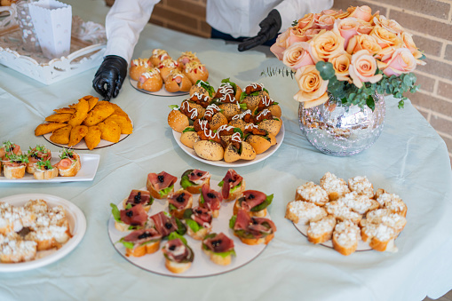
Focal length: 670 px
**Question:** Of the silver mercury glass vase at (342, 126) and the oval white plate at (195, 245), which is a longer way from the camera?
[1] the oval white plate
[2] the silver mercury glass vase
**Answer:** [2] the silver mercury glass vase

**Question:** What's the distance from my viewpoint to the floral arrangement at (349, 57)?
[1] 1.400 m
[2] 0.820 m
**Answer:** [1] 1.400 m

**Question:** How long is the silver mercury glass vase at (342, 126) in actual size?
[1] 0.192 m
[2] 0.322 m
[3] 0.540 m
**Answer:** [1] 0.192 m

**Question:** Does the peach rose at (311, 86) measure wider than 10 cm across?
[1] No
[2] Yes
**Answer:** [1] No

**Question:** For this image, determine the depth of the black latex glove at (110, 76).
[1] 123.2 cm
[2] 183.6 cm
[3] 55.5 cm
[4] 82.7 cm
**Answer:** [2] 183.6 cm

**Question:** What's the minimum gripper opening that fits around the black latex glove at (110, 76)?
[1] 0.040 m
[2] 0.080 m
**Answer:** [2] 0.080 m

